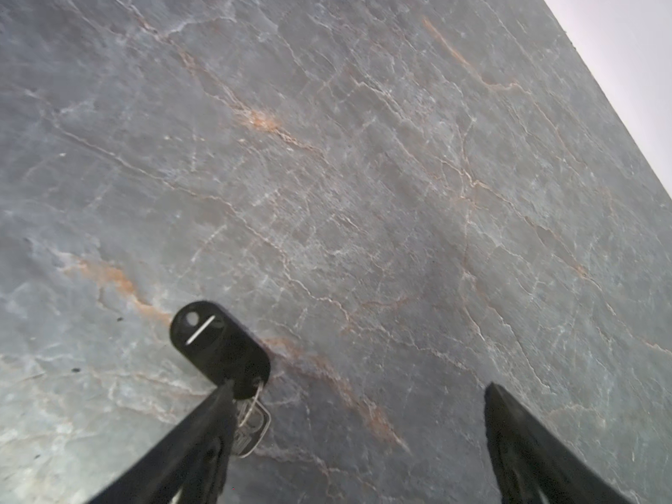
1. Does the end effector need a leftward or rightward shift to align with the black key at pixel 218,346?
Left, judging by the image.
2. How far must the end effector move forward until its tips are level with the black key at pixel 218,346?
Around 3.3 centimetres forward.
